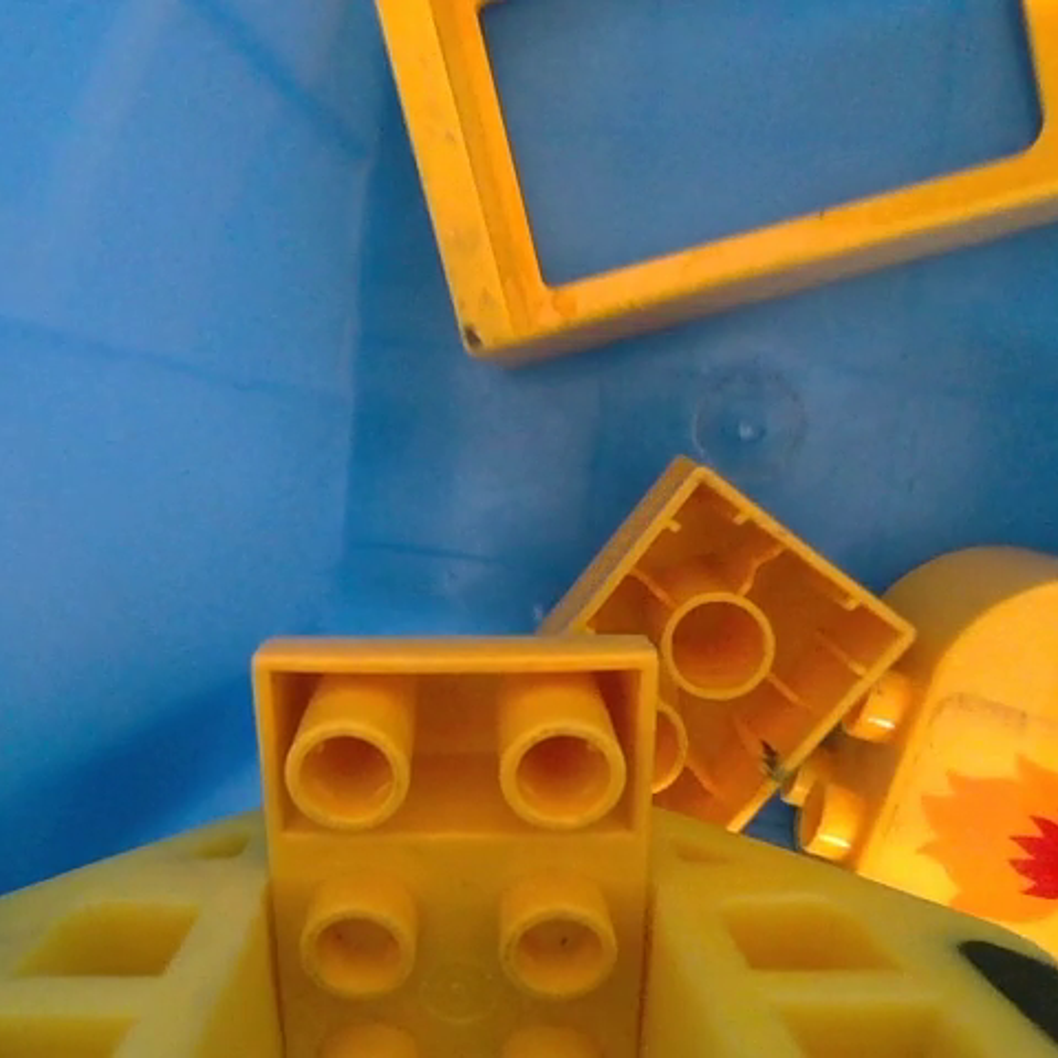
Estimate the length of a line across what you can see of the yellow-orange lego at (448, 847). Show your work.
Physical span ≈ 3.0 cm
Opposite edges: (270, 847), (646, 847)
Span in pixels = 646 - 270 = 376 px
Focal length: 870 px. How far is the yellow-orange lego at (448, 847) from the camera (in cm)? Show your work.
Depth = focal length · physical span / span in pixels = 870 · 3.0 / 376 = 6.9 cm
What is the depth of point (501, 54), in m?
0.131
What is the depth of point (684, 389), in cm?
13.1
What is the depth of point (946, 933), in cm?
6.4
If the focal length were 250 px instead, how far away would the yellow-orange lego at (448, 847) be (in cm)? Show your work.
Depth = focal length · physical span / span in pixels = 250 · 3.0 / 376 = 2.0 cm
